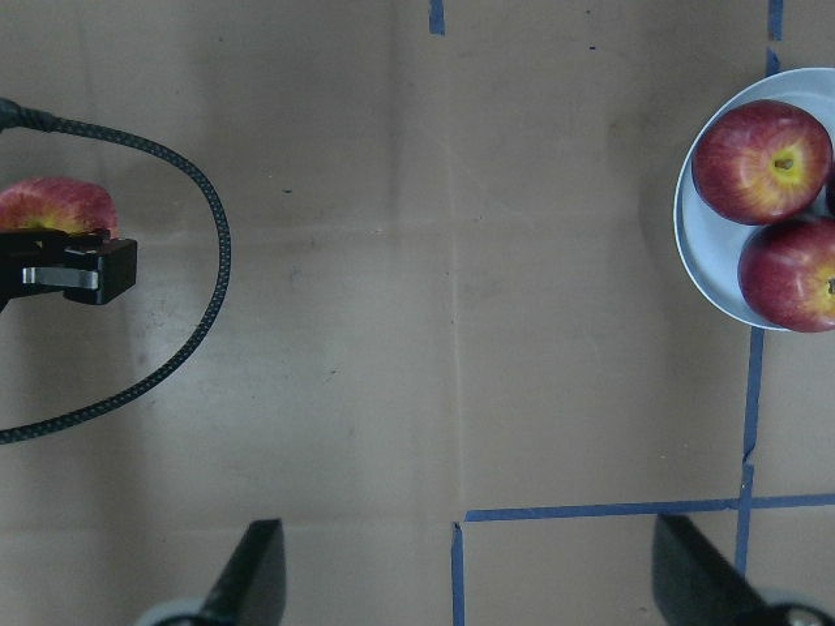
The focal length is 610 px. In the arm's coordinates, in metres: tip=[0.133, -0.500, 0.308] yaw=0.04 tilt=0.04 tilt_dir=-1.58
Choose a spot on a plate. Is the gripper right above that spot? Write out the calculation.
Plate: pixel (711, 240)
Spot straight below the gripper: (439, 335)
Gap right in the image ≈ 0.198 m
Gap up in the image ≈ 0.068 m
Image right, in the arm's axes = (cos(yaw), sin(yaw)) = (cos(0.04), sin(0.04)) = (0.999, 0.040)
Image up, in the arm's axes = (-sin(yaw), cos(yaw)) = (-0.040, 0.999)
Move = gap right * image right + gap up * image up = 0.198 * (0.999, 0.040) + 0.068 * (-0.040, 0.999) = (0.195, 0.076) m
Goal = tip + move = (0.133, -0.500) + (0.195, 0.076) = (0.328, -0.424) m
Distance to move = sqrt(0.195^2 + 0.076^2) = 0.209 m
Lined up (within 0.02 m)? 0.209 >= 0.02, so no
